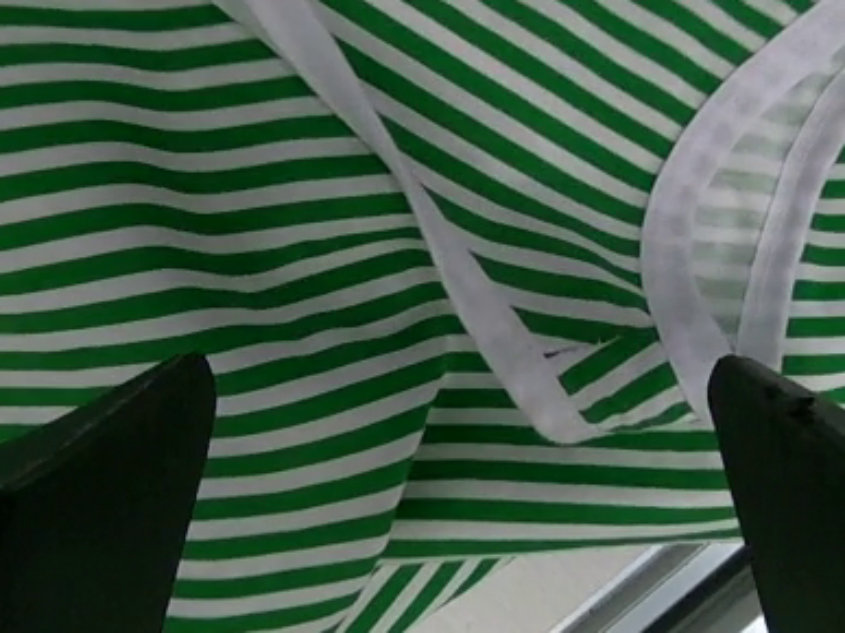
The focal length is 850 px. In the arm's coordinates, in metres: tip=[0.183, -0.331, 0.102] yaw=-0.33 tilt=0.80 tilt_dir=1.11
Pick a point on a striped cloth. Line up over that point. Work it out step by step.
Striped cloth: pixel (575, 112)
Where the gripper would land: (442, 344)
Offset right in the image: about 0.031 m
Offset up in the image: about 0.054 m
Image right, in the arm's axes = (cos(yaw), sin(yaw)) = (cos(-0.33), sin(-0.33)) = (0.946, -0.324)
Image up, in the arm's axes = (-sin(yaw), cos(yaw)) = (0.324, 0.946)
Move = offset right * image right + offset up * image up = 0.031 * (0.946, -0.324) + 0.054 * (0.324, 0.946) = (0.047, 0.041) m
Target = tip + move = (0.183, -0.331) + (0.047, 0.041) = (0.230, -0.290) m
Length of the move = sqrt(0.047^2 + 0.041^2) = 0.062 m
Lined up before the move (within 0.02 m)? 0.062 >= 0.02, so no
